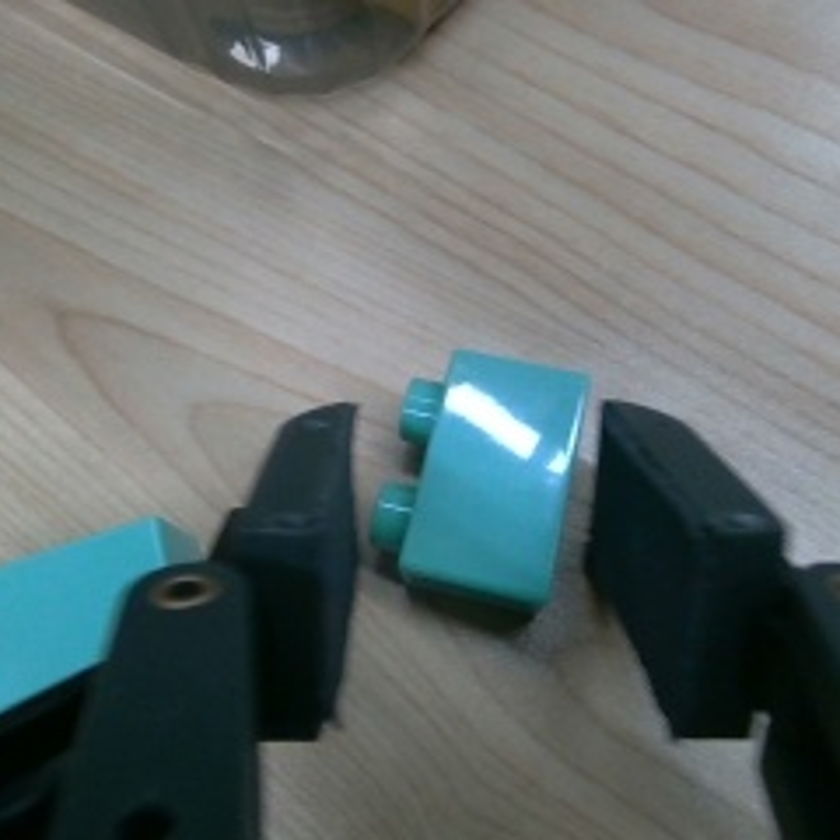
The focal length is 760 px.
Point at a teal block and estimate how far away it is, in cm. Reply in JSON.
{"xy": [498, 477], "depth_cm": 10.1}
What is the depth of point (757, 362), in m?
0.118
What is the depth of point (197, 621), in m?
0.064
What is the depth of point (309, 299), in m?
0.127
